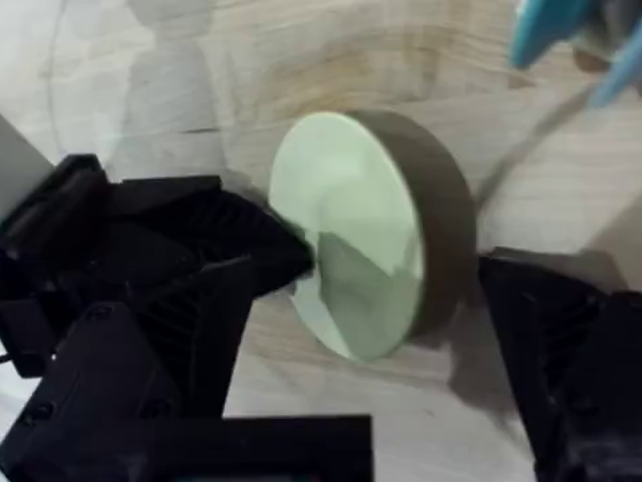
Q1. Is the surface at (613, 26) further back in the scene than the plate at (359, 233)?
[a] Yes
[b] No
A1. b

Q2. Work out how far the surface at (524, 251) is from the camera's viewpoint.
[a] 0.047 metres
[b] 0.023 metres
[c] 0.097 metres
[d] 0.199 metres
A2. d

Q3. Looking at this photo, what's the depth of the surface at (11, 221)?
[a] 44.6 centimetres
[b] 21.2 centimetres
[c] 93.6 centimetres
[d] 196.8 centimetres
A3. b

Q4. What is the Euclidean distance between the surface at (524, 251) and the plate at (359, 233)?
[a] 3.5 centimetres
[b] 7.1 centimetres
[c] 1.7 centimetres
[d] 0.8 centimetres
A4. b

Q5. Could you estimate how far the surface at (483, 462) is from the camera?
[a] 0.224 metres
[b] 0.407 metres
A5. a

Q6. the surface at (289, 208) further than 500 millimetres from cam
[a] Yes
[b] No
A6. b

